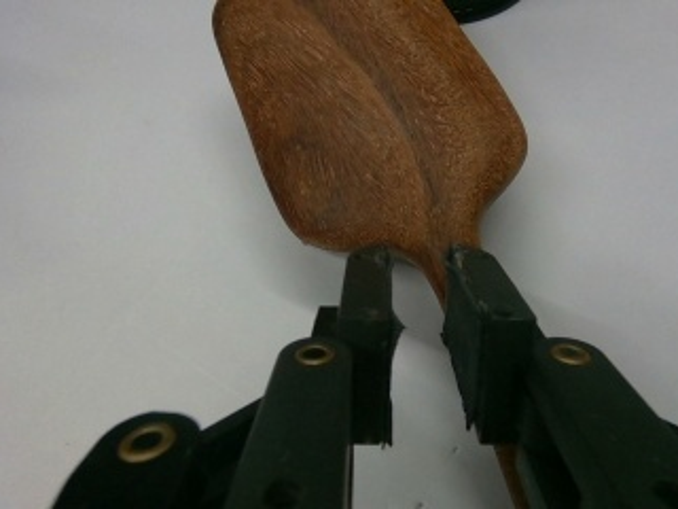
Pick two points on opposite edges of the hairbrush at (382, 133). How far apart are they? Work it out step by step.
Actual size ≈ 8.0 cm
Edges: (265, 175), (503, 90)
Size in pixels = √((503 − 265)² + (175 − 90)²) = 253 px
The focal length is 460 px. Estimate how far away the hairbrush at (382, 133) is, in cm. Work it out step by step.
Distance = focal length × actual size / size in pixels = 460 × 8.0 / 253 = 14.5 cm
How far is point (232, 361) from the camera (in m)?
0.152
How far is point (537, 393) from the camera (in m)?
0.069
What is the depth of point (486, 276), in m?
0.085
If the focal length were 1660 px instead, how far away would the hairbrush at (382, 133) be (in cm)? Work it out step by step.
Distance = focal length × actual size / size in pixels = 1660 × 8.0 / 253 = 52.5 cm
